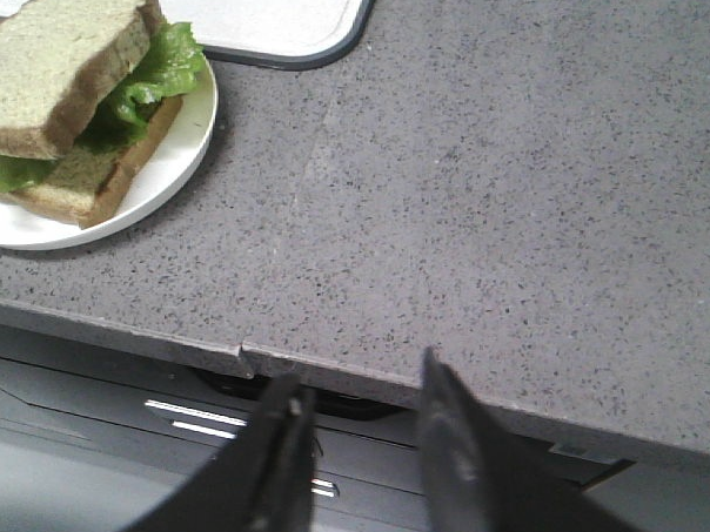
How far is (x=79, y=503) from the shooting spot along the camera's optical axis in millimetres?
1104

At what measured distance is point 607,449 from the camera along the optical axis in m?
0.280

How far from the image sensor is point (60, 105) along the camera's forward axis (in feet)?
0.906

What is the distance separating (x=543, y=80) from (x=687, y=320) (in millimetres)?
175

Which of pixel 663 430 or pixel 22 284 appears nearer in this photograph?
pixel 663 430

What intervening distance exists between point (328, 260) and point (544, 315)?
0.115 m

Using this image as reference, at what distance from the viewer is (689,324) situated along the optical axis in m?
0.287

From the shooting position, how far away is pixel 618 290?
298 millimetres

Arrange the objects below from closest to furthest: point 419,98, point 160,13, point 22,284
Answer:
point 22,284
point 160,13
point 419,98

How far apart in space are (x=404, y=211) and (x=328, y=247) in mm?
49

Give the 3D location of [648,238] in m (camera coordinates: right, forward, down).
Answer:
(0.157, 0.312, -0.015)

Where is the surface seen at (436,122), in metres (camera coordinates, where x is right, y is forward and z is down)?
(0.051, 0.360, -0.090)

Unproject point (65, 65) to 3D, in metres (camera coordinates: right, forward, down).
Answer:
(-0.148, 0.295, -0.103)

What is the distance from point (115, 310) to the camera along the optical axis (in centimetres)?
30.4

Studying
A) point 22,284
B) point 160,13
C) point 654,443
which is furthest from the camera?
point 160,13

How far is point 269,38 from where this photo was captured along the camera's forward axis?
39.8cm

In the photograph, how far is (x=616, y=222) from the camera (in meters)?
0.318

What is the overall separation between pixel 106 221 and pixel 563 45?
1.024ft

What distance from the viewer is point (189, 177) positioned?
34.7cm

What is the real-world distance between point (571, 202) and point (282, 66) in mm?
206

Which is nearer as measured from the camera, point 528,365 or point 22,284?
point 528,365

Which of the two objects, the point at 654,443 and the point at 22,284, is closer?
the point at 654,443

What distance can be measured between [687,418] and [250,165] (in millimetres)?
263
